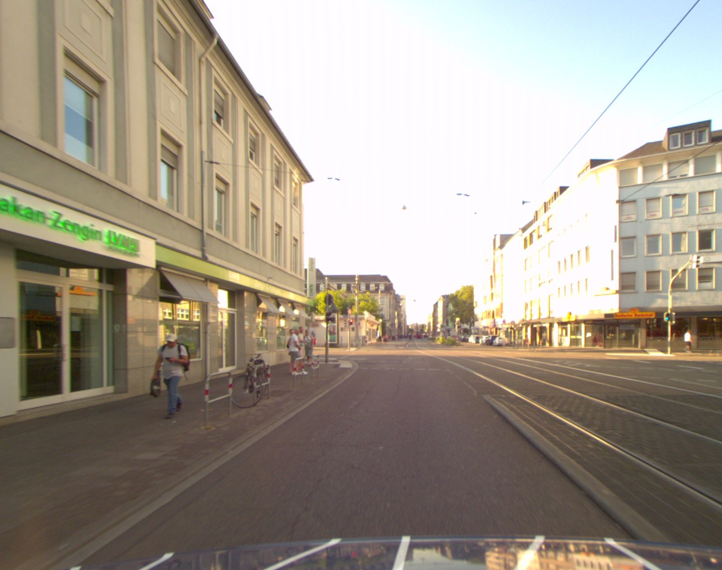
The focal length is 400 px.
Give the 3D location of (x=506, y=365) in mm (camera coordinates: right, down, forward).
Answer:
(6884, 3790, 17572)

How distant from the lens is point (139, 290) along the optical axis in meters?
10.4

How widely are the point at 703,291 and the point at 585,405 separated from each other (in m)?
31.0

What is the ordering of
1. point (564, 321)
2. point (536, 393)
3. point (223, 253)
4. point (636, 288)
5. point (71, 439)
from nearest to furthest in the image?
point (71, 439)
point (536, 393)
point (223, 253)
point (636, 288)
point (564, 321)

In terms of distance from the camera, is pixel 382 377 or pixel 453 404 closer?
pixel 453 404

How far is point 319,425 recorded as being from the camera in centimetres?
725

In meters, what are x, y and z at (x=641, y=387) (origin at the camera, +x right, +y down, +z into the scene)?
(8.00, 2.88, 10.08)

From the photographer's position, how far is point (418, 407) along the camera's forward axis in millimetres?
8264

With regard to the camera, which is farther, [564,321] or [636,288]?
[564,321]

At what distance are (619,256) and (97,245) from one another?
36.5 metres

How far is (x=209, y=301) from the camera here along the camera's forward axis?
12571 millimetres

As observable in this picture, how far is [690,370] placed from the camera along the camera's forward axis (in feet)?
47.6

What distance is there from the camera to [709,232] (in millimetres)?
30128

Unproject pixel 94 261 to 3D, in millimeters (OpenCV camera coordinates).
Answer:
(-4912, -368, 8215)

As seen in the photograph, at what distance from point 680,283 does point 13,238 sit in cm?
3913

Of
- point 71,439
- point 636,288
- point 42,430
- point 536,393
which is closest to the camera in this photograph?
point 71,439

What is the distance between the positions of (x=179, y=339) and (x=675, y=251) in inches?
1683

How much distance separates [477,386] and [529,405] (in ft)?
9.95

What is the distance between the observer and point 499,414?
271 inches

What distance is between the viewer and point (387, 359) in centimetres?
2392

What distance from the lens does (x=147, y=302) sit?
1060 cm

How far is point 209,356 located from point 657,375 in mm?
15743
